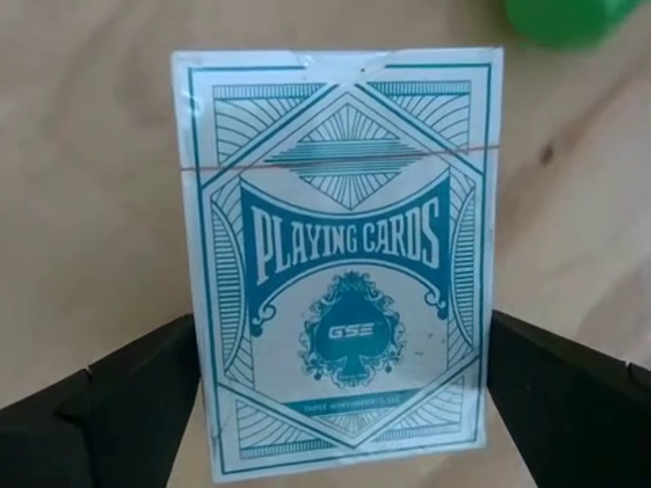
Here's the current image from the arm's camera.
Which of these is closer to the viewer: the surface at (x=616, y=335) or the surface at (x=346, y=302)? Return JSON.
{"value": "surface at (x=346, y=302)"}

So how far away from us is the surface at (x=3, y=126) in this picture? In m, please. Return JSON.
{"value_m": 0.087}

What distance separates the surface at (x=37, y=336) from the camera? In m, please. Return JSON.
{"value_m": 0.095}

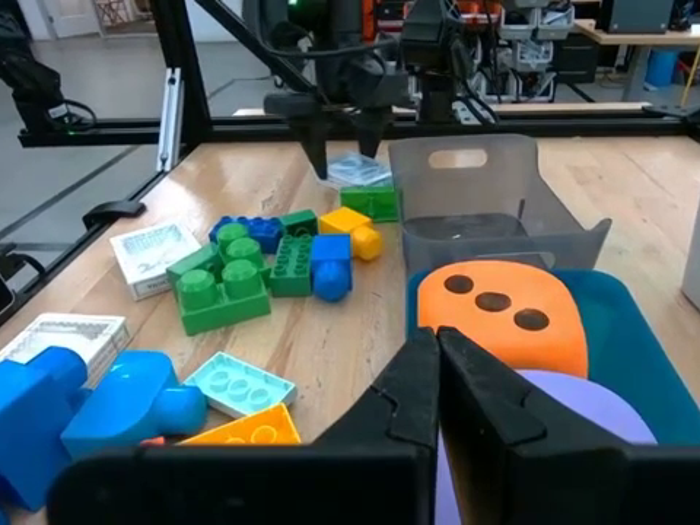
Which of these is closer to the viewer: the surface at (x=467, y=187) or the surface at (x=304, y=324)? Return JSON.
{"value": "surface at (x=304, y=324)"}

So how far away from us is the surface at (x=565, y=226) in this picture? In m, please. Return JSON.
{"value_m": 0.347}

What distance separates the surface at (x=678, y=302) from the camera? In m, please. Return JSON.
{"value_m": 0.340}

